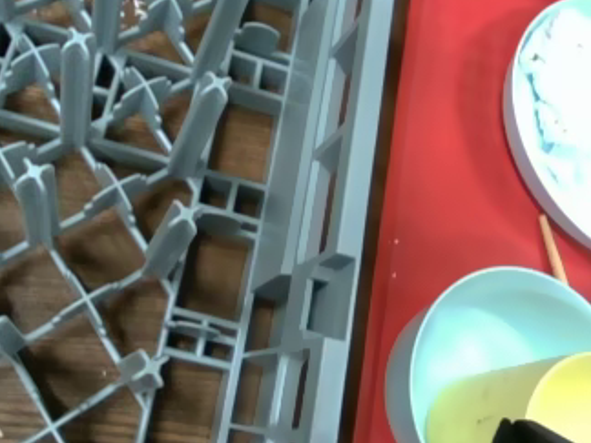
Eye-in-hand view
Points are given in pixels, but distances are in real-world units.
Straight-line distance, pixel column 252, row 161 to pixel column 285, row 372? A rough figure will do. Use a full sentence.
Pixel column 285, row 372 lies at a distance from pixel column 252, row 161 of about 0.13 m.
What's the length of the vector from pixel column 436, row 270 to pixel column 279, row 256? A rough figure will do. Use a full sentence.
The estimated distance from pixel column 279, row 256 to pixel column 436, row 270 is 0.12 m.
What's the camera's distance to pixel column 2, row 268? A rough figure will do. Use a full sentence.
The distance from the camera to pixel column 2, row 268 is 0.26 m.
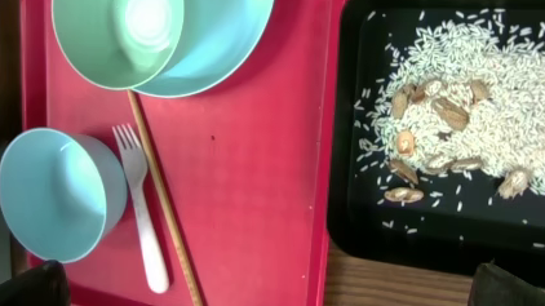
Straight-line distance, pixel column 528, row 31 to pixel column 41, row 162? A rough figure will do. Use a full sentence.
Pixel column 41, row 162 lies at a distance from pixel column 528, row 31 of about 0.41 m.
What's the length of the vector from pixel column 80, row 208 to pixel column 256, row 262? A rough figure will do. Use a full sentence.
The estimated distance from pixel column 256, row 262 to pixel column 80, row 208 is 0.18 m.
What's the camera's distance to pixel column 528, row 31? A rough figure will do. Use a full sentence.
The distance from the camera to pixel column 528, row 31 is 0.27 m.
